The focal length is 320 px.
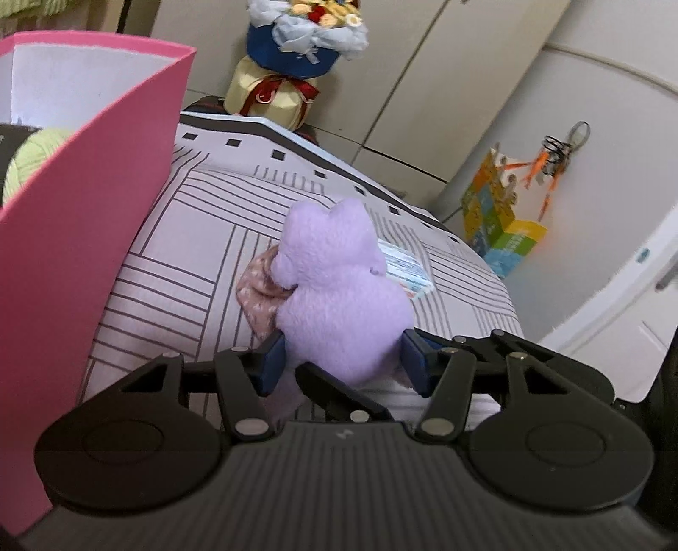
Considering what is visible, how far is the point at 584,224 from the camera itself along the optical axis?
0.53m

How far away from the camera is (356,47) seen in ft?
1.67

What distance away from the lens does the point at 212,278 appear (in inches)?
7.69

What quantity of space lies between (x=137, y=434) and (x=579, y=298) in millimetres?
687

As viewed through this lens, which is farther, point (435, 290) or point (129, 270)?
point (435, 290)

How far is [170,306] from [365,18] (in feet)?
2.68

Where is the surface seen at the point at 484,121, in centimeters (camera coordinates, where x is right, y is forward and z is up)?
(45.5, 87.3, 45.1)

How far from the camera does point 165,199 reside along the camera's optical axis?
0.705 feet

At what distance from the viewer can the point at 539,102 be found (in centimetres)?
72.4

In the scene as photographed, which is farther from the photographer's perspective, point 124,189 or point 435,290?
point 435,290

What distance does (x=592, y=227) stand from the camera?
0.50 m

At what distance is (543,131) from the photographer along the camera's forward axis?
69.6 centimetres

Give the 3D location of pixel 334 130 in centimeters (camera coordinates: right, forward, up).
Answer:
(-2.4, 87.1, 38.4)

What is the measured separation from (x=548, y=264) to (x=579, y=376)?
0.58m

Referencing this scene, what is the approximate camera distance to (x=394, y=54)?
715 millimetres

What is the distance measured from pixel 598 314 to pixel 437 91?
2.387 feet

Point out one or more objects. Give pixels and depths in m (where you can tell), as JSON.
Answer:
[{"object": "purple plush toy", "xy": [339, 293], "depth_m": 0.150}, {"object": "table", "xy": [191, 254], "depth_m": 0.198}, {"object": "pink box", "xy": [76, 212], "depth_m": 0.085}, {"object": "green yarn ball", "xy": [30, 161]}, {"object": "colourful carton", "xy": [504, 216], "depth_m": 0.603}, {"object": "pink patterned soft pouch", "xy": [259, 297], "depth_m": 0.183}]

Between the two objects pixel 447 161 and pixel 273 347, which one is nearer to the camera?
pixel 273 347
